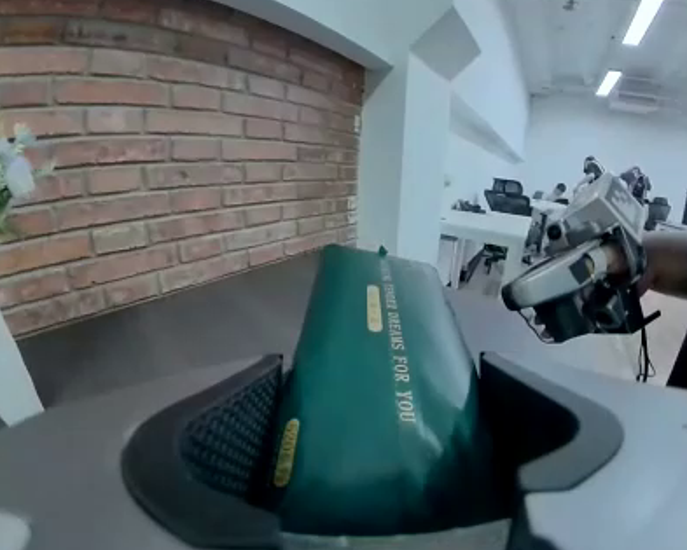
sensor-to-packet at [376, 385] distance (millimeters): 84
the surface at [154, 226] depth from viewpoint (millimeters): 510
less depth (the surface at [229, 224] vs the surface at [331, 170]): surface at [229, 224]
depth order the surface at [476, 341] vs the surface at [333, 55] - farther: surface at [333, 55]
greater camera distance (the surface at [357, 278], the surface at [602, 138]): surface at [602, 138]
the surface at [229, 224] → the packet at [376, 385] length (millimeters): 657
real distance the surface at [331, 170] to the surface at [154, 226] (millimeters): 564
